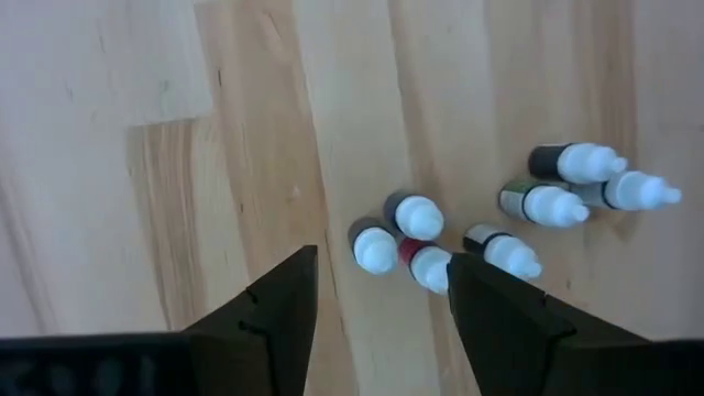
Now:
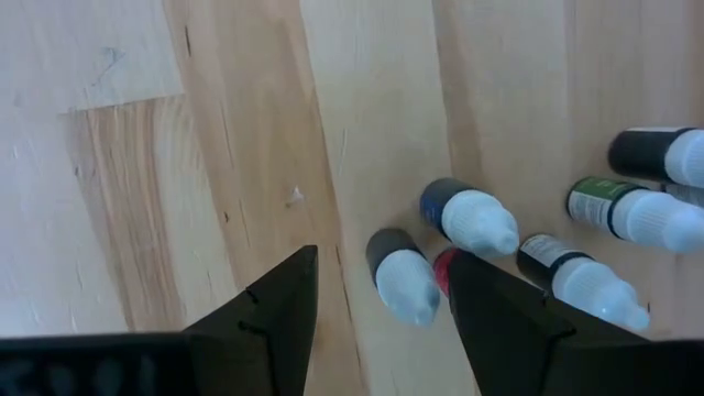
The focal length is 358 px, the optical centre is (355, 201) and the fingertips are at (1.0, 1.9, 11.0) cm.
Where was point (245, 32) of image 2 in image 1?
[262, 72]
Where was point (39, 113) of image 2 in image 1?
[108, 128]
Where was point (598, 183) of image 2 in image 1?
[519, 182]
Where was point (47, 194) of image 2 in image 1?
[108, 189]
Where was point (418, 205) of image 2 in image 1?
[383, 204]
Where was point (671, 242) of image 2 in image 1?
[559, 222]
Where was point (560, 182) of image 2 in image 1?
[494, 183]
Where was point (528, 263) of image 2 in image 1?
[470, 243]
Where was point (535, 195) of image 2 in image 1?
[475, 192]
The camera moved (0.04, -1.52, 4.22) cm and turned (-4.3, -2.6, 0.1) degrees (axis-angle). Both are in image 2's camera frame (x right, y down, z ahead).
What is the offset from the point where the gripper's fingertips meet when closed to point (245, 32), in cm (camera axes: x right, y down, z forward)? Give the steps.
Same point in image 1: (262, 72)
Lens distortion: small
Without the rotation = (262, 72) rotated by (4.3, 2.6, -0.1) degrees = (276, 43)
Shift in x = 276 − 245 = 31 px
Pixels from centre = 276 − 355 = -79 px
Depth = (focal length × move right − pixels from centre × move ahead) / shift = (358 × 0.04 − (-79) × 4.22) / 31 = (14.32 − (-333.38)) / 31 = 347.7 / 31 = 11.2 cm
Right of the camera = (x − centre x) × depth / focal length = (245 − 355) × 11.2 / 358 = -3.4 cm
Down from the camera = (y − centre y) × depth / focal length = (32 − 201) × 11.2 / 358 = -5.3 cm
Offset = (right, down, depth) − fingertips = (-3.4, -5.3, 11.2) − (1.0, 1.9, 11.0) = (-4.4, -7.2, 0.2) cm
Would the fingertips close on that exact spot? no
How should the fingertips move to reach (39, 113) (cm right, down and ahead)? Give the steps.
Same point in image 1: (108, 128)
Lens distortion: small
Without the rotation = (108, 128) rotated by (4.3, 2.6, -0.1) degrees = (127, 103)
Shift in x = 127 − 39 = 88 px
Pixels from centre = 127 − 355 = -228 px
Depth = (focal length × move right − pixels from centre × move ahead) / shift = (358 × 0.04 − (-228) × 4.22) / 88 = (14.32 − (-962.16)) / 88 = 976.48 / 88 = 11.1 cm
Right of the camera ≈ -10.0 cm
Down from the camera ≈ -2.8 cm
Offset = (right, down, depth) − fingertips = (-10.0, -2.8, 11.1) − (1.0, 1.9, 11.0) = (-11.0, -4.7, 0.1) cm
Would the fingertips close on that exact spot? no
